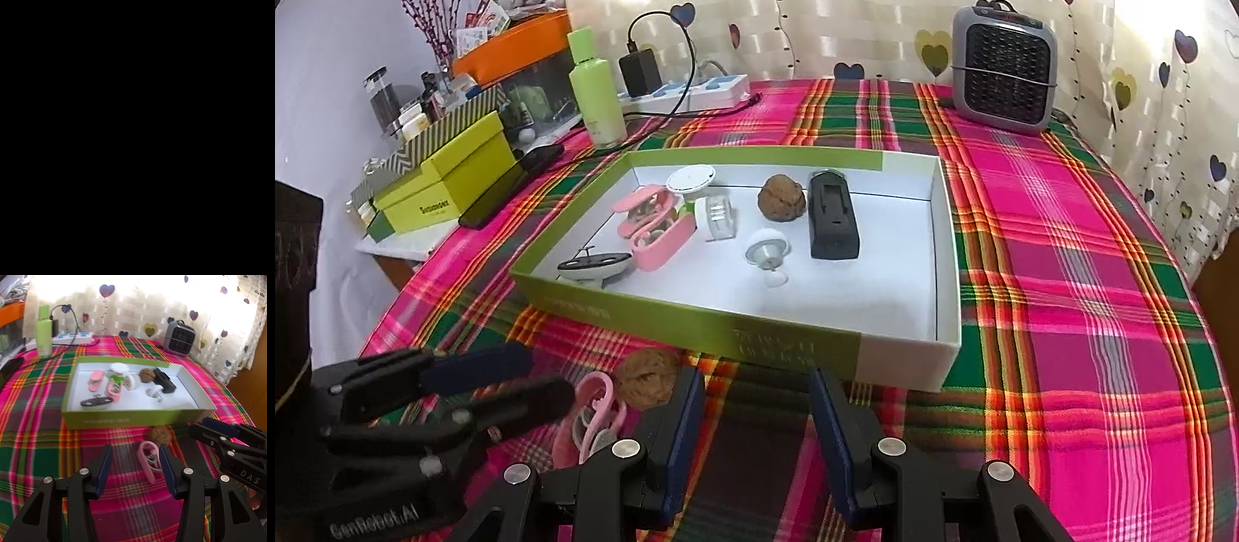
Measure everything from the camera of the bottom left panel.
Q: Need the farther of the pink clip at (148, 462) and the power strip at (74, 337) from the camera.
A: power strip
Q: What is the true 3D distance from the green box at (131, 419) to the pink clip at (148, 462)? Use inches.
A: 2.2
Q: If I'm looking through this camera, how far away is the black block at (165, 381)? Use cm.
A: 23.5
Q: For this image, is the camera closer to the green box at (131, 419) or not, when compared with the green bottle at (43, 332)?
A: yes
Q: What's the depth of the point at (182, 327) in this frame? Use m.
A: 0.361
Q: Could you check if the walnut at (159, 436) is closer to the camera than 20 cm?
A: yes
